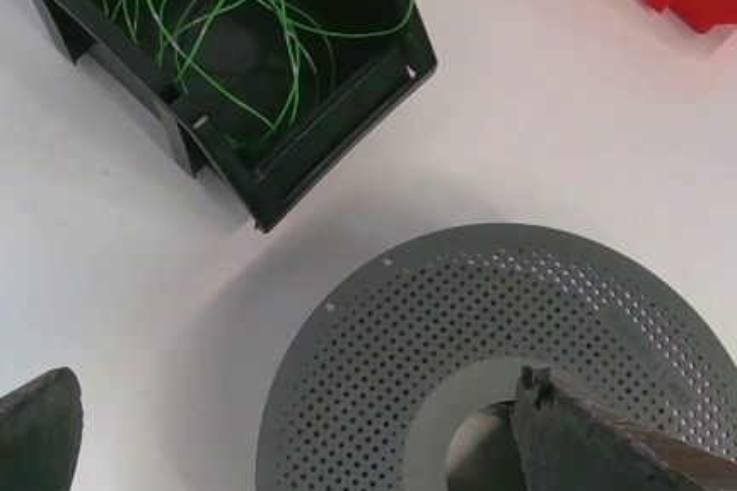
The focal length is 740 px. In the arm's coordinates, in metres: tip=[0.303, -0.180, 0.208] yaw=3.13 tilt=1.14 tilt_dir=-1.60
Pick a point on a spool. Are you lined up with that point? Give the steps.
Spool: at (601, 329)
Spot straight below the gripper: (290, 433)
Offset right in the image ~ 0.125 m
Offset up in the image ~ 0.039 m
Image right, in the arm's axes = (cos(yaw), sin(yaw)) = (cos(3.13), sin(3.13)) = (-1.000, 0.012)
Image up, in the arm's axes = (-sin(yaw), cos(yaw)) = (-0.012, -1.000)
Move = offset right * image right + offset up * image up = 0.125 * (-1.000, 0.012) + 0.039 * (-0.012, -1.000) = (-0.125, -0.037) m
Goal = tip + move = (0.303, -0.180) + (-0.125, -0.037) = (0.178, -0.217) m
Length of the move = sqrt((-0.125)**2 + (-0.037)**2) = 0.130 m
Lined up (within 0.02 m)? 0.130 >= 0.02, so no
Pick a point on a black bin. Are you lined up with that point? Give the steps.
Black bin: at (345, 123)
Spot straight below the gripper: (290, 433)
Offset right in the image ~ 0.025 m
Offset up in the image ~ 0.141 m
Image right, in the arm's axes = (cos(yaw), sin(yaw)) = (cos(3.13), sin(3.13)) = (-1.000, 0.012)
Image up, in the arm's axes = (-sin(yaw), cos(yaw)) = (-0.012, -1.000)
Move = offset right * image right + offset up * image up = 0.025 * (-1.000, 0.012) + 0.141 * (-0.012, -1.000) = (-0.027, -0.141) m
Goal = tip + move = (0.303, -0.180) + (-0.027, -0.141) = (0.276, -0.321) m
Length of the move = sqrt((-0.027)**2 + (-0.141)**2) = 0.144 m
Lined up (within 0.02 m)? 0.144 >= 0.02, so no
